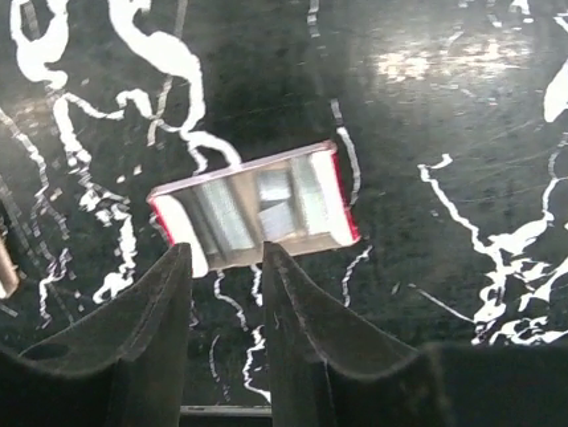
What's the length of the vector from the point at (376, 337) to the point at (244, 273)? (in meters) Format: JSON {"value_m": 0.135}
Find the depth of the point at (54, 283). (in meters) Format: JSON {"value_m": 0.227}
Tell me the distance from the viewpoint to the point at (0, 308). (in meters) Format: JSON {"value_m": 0.237}
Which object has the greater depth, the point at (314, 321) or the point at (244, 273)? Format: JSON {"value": "point at (244, 273)"}
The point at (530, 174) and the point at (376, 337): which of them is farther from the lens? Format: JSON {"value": "point at (530, 174)"}
